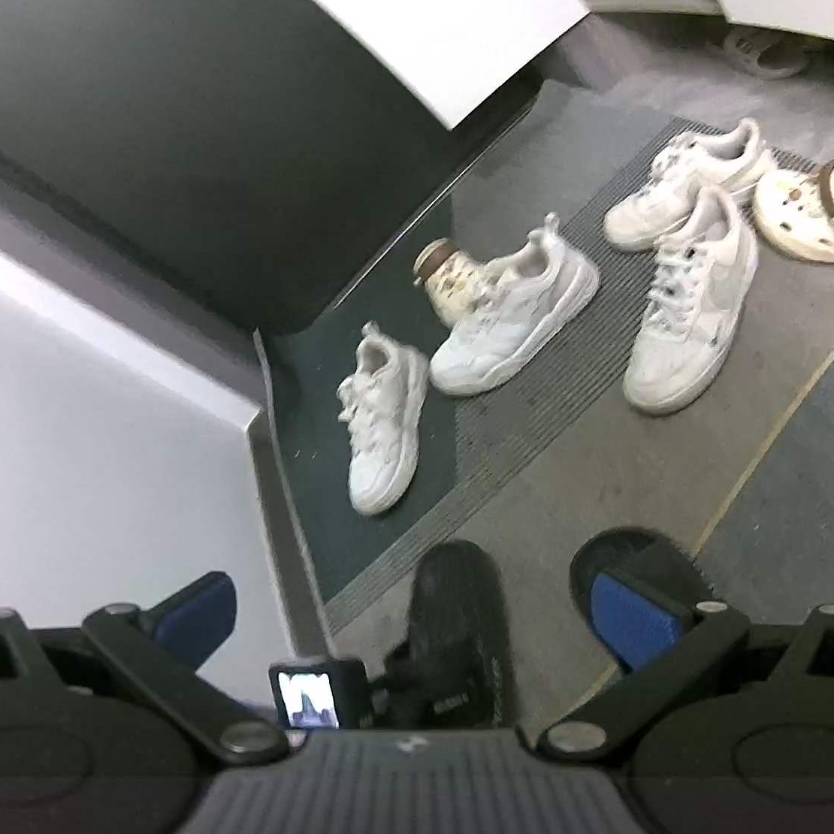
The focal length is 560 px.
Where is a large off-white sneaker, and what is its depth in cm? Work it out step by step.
Location: (382, 396)
Opposite edges: (366, 515), (388, 337)
Span in the image = sqrt((388 - 366)**2 + (515 - 337)**2) = 179 px
True span ~ 27.6 cm
Distance from the camera = focal length * true span / span in the image = 560 * 27.6 / 179 = 86.3 cm
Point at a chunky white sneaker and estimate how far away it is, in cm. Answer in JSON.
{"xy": [704, 260], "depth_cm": 52.3}
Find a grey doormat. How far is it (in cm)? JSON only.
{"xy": [545, 460], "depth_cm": 68.8}
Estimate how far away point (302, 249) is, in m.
1.154
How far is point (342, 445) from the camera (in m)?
0.983
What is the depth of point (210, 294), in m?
1.153
